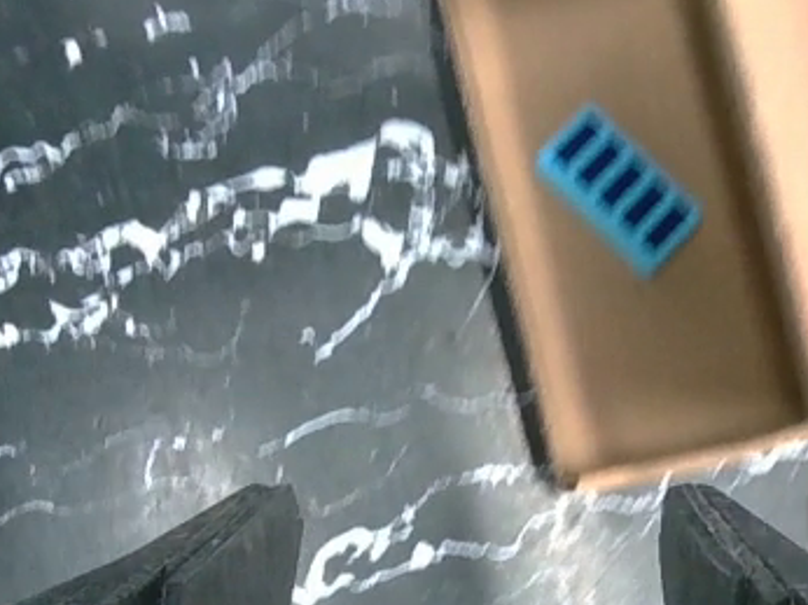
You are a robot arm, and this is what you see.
Sweeping sideways from the photo's centre, which direction gets you to the box near (669, 5) before you hit the edge, right or left?
Right
Suppose the small blue striped block near (591, 160) and a cup placed at the exact middle of the image trade positions. Which way does the small blue striped block near (591, 160) travel, left or right?
Left
